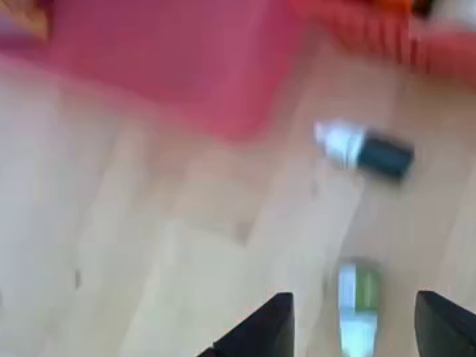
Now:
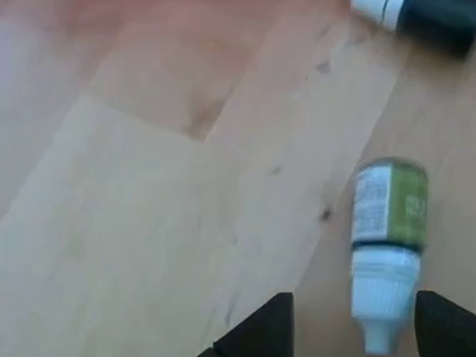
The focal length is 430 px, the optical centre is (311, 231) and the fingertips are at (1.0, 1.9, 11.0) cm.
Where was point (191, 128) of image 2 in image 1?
[236, 238]
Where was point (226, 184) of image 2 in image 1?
[262, 273]
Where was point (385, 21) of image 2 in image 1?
[348, 165]
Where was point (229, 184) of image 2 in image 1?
[264, 272]
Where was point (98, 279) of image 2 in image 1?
[196, 337]
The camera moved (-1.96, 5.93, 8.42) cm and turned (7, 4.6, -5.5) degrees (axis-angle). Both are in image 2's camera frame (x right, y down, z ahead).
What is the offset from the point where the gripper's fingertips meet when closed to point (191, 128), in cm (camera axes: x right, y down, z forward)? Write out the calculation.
In image 1: (236, 238)
Lens distortion: small
Without the rotation = (236, 238) rotated by (-7, -4.6, 5.5) degrees = (196, 282)
Shift in y = 282 - 128 = 154 px
Pixels from centre = 282 - 231 = 51 px
Depth = (focal length * move down - pixels from centre * move ahead) / shift = (430 * 5.93 - 51 * 8.42) / 154 = (2549.9 - 429.42) / 154 = 2120.48 / 154 = 13.8 cm
Right of the camera = (x - centre x) * depth / focal length = (191 - 311) * 13.8 / 430 = -3.9 cm
Down from the camera = (y - centre y) * depth / focal length = (128 - 231) * 13.8 / 430 = -3.3 cm
Offset = (right, down, depth) - fingertips = (-3.9, -3.3, 13.8) - (1.0, 1.9, 11.0) = (-4.9, -5.2, 2.8) cm
Between the fingers? no
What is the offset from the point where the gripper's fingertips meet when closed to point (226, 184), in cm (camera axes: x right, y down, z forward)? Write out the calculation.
In image 1: (262, 273)
Lens distortion: small
Without the rotation = (262, 273) rotated by (-7, -4.6, 5.5) degrees = (219, 321)
Shift in y = 321 - 184 = 137 px
Pixels from centre = 321 - 231 = 90 px
Depth = (focal length * move down - pixels from centre * move ahead) / shift = (430 * 5.93 - 90 * 8.42) / 137 = (2549.9 - 757.8) / 137 = 1792.1 / 137 = 13.1 cm
Right of the camera = (x - centre x) * depth / focal length = (226 - 311) * 13.1 / 430 = -2.6 cm
Down from the camera = (y - centre y) * depth / focal length = (184 - 231) * 13.1 / 430 = -1.4 cm
Offset = (right, down, depth) - fingertips = (-2.6, -1.4, 13.1) - (1.0, 1.9, 11.0) = (-3.6, -3.3, 2.1) cm
Between the fingers? no
